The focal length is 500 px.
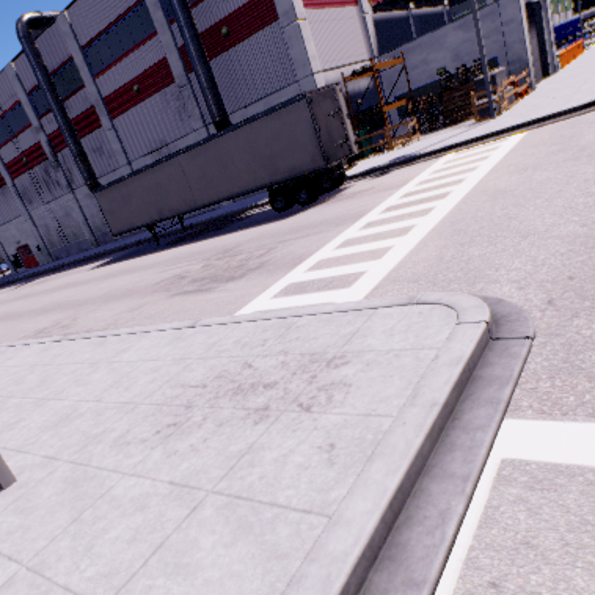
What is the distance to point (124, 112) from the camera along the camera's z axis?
3506cm

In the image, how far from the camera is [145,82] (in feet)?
109

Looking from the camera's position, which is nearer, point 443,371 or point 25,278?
point 443,371

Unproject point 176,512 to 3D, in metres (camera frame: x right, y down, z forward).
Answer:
(-1.04, 1.85, 4.05)

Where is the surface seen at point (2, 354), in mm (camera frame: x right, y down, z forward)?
(-8243, 1588, 13126)

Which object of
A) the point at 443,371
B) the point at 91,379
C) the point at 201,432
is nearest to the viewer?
the point at 443,371

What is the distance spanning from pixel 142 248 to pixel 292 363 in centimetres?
2555

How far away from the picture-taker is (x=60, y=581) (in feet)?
11.9

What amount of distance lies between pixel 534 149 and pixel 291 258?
7.86 meters

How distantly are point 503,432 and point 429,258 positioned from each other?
17.8 ft

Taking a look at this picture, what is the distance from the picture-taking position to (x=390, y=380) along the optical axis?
509 centimetres

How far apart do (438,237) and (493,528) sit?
765 centimetres

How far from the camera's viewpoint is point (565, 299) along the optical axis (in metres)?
6.19

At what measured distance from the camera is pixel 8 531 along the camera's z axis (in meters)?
4.55

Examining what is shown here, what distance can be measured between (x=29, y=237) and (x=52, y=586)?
168 ft

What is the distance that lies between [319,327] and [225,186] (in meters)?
17.6

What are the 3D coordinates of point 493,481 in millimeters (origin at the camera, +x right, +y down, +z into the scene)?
(1435, 1376, 3759)

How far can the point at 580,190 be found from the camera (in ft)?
33.4

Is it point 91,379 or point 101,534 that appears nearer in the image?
point 101,534

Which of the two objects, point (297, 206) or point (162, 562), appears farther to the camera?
point (297, 206)

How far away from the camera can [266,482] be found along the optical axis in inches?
161

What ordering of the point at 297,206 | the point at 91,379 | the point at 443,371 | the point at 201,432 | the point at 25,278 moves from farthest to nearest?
the point at 25,278
the point at 297,206
the point at 91,379
the point at 201,432
the point at 443,371

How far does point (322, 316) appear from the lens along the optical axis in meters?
7.51
